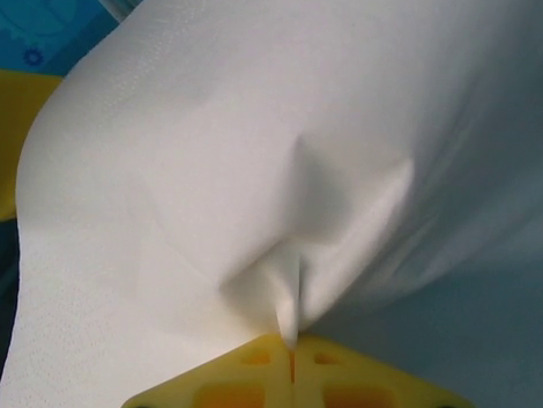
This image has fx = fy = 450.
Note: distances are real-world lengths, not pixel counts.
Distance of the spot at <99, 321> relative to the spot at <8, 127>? approx 8.2 cm
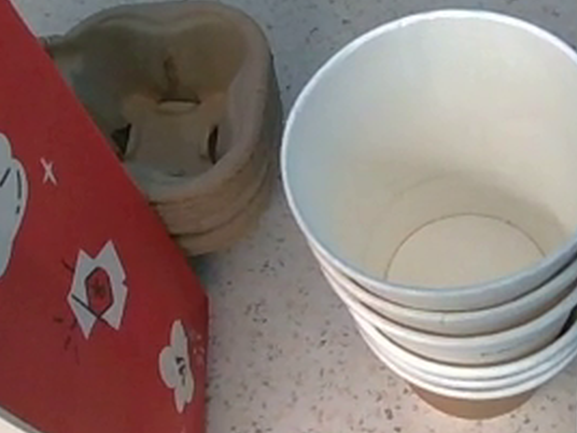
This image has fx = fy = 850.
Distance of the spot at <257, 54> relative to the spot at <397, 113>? approx 11.9 cm
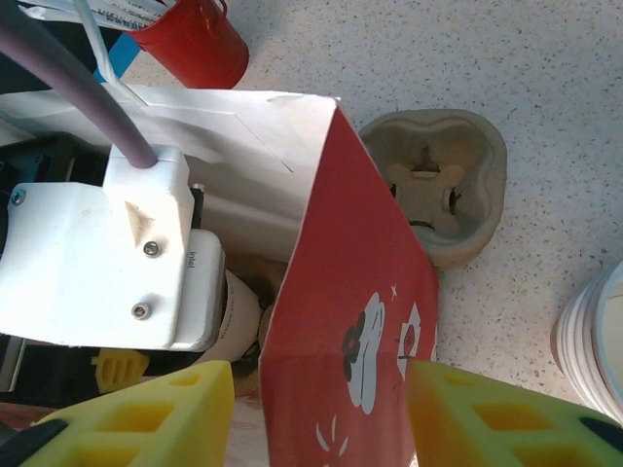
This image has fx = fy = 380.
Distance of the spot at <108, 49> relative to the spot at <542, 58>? approx 59.1 cm
